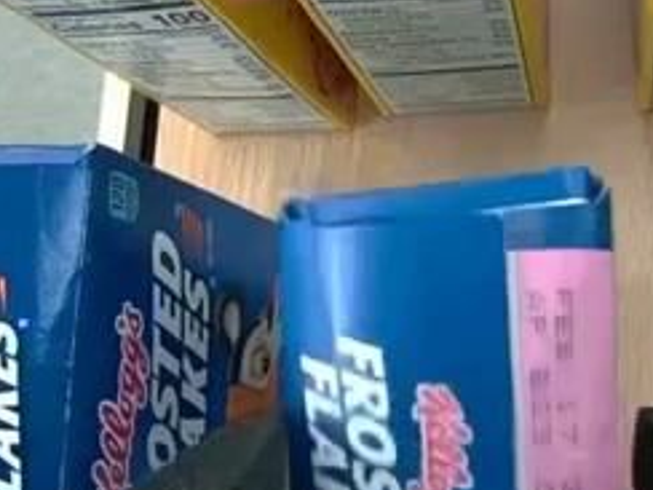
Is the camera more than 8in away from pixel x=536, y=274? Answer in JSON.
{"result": false}

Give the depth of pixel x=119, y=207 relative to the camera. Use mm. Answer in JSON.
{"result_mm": 124}

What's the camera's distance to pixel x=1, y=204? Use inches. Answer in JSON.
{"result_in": 4.6}

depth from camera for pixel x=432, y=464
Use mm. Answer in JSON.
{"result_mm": 95}

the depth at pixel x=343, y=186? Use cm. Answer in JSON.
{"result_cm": 23.4}

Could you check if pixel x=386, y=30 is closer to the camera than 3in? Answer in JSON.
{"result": false}

